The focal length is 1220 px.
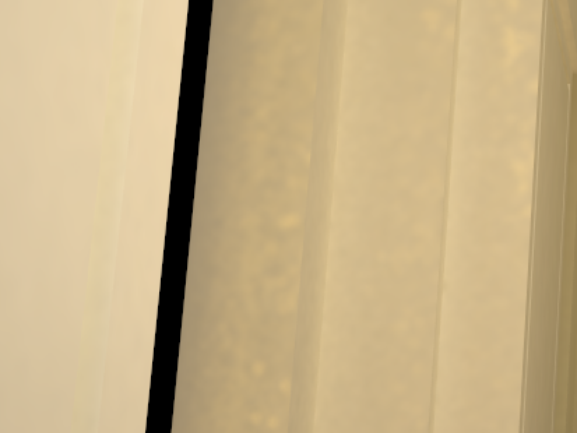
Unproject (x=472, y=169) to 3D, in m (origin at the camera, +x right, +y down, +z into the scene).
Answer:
(0.66, -0.17, 4.38)

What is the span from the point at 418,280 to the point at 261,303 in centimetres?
57

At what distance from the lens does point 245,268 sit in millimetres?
4107

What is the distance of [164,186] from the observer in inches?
48.2

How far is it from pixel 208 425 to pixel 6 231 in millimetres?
3141

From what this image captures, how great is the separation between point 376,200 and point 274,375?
30.1 inches

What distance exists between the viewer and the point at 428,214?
428 centimetres

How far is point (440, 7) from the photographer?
4.45m

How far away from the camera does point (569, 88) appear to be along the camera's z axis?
5.68m

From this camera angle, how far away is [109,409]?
3.65 ft

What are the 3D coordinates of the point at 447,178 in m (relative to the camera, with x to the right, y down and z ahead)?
(0.57, -0.14, 4.35)

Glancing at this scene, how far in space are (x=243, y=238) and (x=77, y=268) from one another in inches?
121

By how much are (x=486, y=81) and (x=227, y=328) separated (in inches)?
51.6

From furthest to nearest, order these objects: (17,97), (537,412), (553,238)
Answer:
(553,238)
(537,412)
(17,97)

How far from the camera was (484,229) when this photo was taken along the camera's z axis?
4.31m

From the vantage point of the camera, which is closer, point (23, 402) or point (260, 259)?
point (23, 402)

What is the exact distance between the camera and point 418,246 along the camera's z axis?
4264mm

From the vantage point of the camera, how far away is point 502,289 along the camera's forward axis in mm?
4239

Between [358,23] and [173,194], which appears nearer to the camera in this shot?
[173,194]

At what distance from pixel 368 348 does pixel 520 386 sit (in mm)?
545

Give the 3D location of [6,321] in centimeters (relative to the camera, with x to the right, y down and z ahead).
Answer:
(-21, 8, 95)

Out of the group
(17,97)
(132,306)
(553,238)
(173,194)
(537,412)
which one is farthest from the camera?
(553,238)
